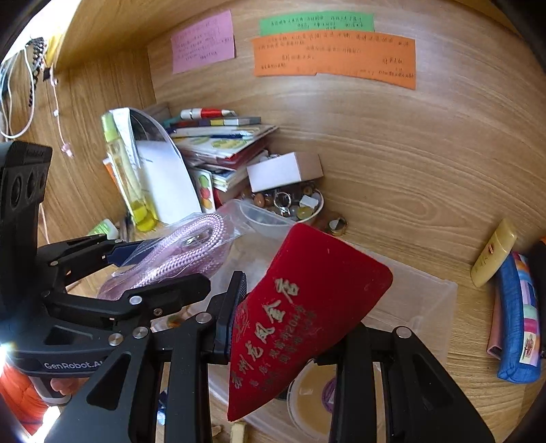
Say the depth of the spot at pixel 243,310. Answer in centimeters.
6.7
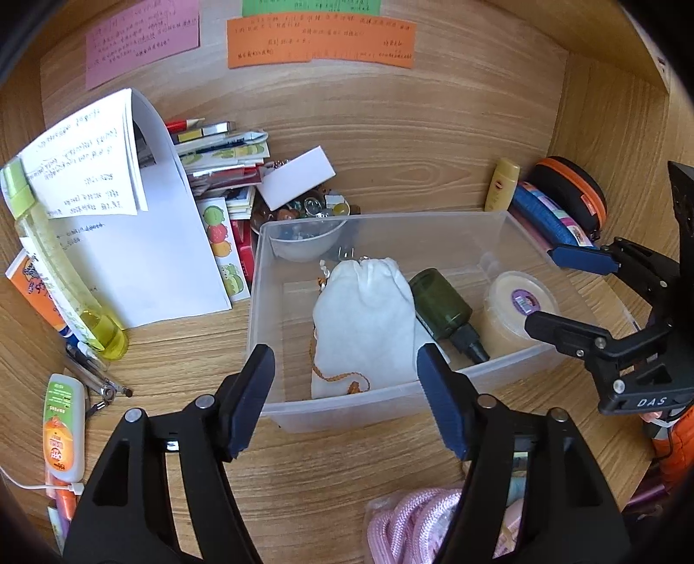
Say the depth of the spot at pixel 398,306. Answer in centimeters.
19.0
